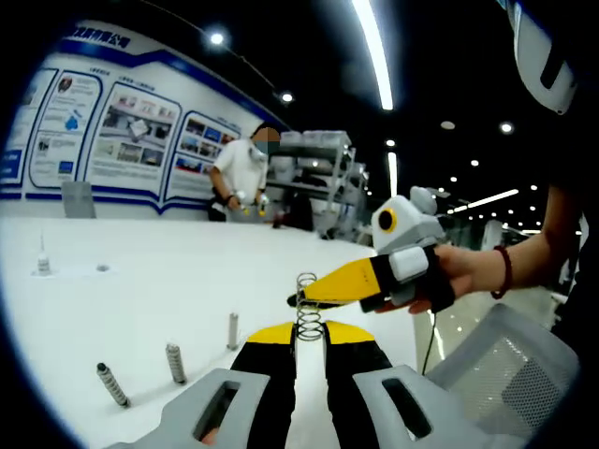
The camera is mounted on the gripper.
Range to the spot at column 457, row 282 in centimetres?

17.0 centimeters

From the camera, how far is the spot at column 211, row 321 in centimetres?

27.1 centimeters

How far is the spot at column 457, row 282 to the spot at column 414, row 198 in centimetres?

11.2 centimeters

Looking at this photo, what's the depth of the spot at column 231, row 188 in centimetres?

149.3 centimeters

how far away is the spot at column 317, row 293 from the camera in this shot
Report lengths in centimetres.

11.7 centimeters

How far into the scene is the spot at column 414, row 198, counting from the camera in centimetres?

20.4 centimeters

